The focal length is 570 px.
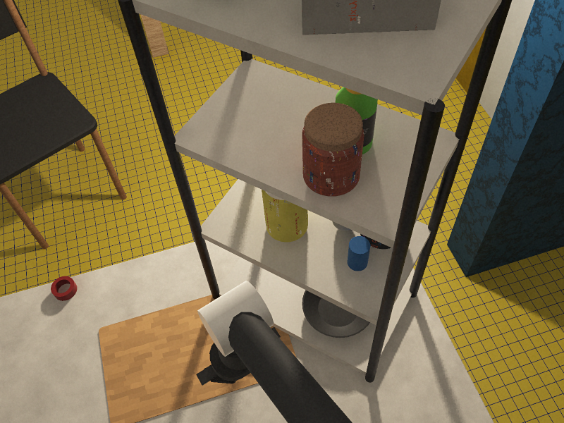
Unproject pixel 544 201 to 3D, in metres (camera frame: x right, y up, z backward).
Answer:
(0.873, 0.032, -1.888)

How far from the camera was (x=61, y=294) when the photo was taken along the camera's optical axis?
46.01 inches

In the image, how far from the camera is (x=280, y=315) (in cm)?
111.9

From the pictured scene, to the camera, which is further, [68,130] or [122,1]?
[68,130]

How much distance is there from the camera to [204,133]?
793 mm

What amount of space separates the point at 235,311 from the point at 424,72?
0.305m

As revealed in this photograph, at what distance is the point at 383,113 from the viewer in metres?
0.800

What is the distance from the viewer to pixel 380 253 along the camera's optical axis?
0.929 meters

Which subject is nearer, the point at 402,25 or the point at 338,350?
the point at 402,25

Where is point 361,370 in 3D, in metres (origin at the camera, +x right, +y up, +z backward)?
(0.147, -0.294, -1.050)

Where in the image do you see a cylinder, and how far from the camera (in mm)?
[358,253], 869 mm

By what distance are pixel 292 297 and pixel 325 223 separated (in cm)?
23.6

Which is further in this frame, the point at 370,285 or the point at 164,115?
the point at 370,285

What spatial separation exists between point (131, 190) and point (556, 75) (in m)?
1.774

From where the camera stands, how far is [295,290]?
1149mm

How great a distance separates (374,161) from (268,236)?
277 mm

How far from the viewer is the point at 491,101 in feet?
8.599

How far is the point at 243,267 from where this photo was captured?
3.890 ft

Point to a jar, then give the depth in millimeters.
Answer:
[332,149], 644 millimeters
